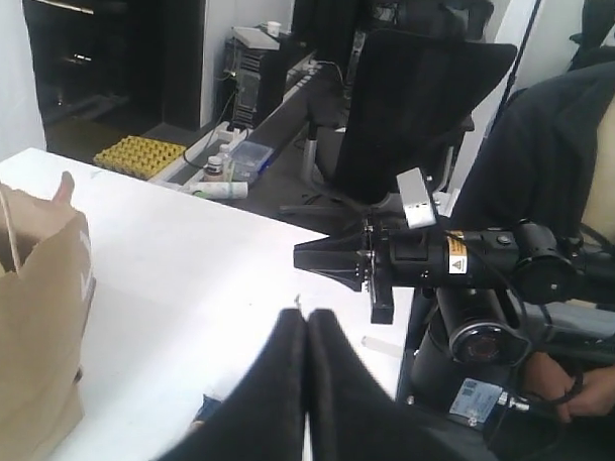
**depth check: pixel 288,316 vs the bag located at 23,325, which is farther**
The bag located at 23,325, it's more distant.

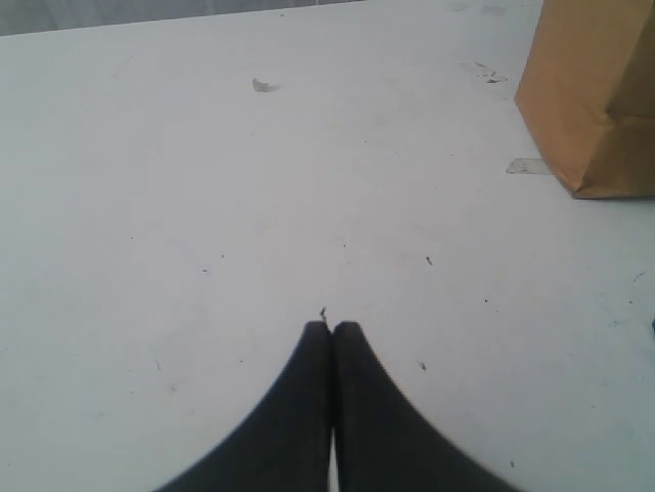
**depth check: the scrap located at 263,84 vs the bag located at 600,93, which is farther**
The scrap, it's more distant.

